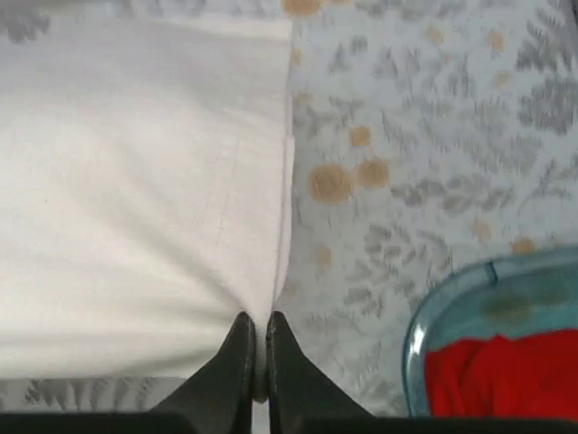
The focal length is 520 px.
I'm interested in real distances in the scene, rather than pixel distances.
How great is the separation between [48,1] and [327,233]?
1.308ft

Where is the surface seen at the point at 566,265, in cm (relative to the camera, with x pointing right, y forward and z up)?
(23.9, 45.3, -4.2)

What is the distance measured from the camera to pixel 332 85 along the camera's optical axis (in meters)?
0.55

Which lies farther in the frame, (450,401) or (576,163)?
(576,163)

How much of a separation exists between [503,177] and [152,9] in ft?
1.35

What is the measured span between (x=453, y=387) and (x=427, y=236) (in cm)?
13.9

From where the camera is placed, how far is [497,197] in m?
0.49

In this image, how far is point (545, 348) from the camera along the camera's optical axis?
1.431ft

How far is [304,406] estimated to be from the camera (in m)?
0.08

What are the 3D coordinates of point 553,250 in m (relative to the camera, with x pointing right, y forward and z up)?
(0.231, 0.460, -0.030)

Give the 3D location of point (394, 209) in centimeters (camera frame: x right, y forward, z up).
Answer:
(9.9, 49.3, 0.6)

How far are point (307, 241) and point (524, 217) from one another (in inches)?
7.88

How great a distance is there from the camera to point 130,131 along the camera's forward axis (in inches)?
9.36

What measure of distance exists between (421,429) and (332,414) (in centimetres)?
4.5

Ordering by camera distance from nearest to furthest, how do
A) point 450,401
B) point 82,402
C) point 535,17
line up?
point 450,401
point 82,402
point 535,17

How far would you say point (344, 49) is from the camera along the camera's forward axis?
1.851 feet

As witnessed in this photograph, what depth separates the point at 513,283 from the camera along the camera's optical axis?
0.45 m

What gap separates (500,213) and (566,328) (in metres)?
0.12

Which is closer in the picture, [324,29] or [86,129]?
[86,129]

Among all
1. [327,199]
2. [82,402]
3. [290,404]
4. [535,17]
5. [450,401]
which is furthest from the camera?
[535,17]

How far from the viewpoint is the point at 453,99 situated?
53.5 cm

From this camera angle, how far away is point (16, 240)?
21.6 cm
